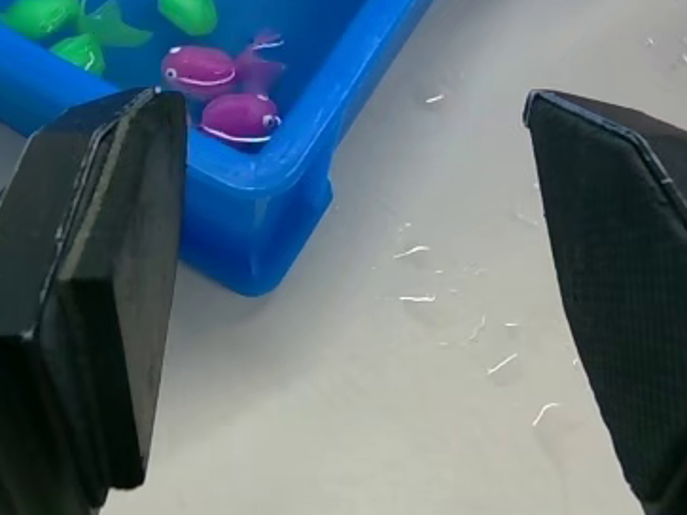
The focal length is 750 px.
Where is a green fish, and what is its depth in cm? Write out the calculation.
Pixel: (88, 50)
Endpoints: (61, 39), (103, 61)
Apparent span = sqrt((103 - 61)^2 + (61 - 39)^2) = 47 px
Physical span: about 1.5 cm
Distance = focal length * physical span / apparent span = 750 * 1.5 / 47 = 23.9 cm
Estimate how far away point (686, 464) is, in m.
0.065
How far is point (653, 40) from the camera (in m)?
0.292
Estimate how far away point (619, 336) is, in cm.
7.5
